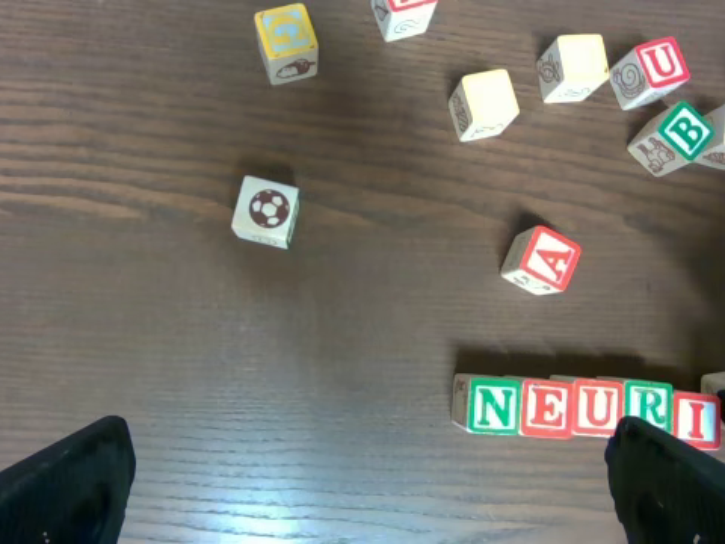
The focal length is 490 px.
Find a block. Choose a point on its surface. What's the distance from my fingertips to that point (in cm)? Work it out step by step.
Where the fingertips would meet: pixel (361, 446), depth ≈ 9.5 cm
Block: pixel (299, 55), depth ≈ 28.0 cm
Forward = object depth − fingertip depth = 28.0 − 9.5 = 18.5 cm
Right of the fingertips ≈ -3.7 cm
Down from the fingertips ≈ -15.9 cm
Straight-line distance = √(forward² + right² + down²) = √(18.5² + (-3.7)² + (-15.9)²) = 24.7 cm
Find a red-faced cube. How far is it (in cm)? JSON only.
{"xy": [697, 407], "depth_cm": 27.8}
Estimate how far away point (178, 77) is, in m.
0.299
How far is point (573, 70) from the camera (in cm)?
29.8
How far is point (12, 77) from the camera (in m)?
0.288
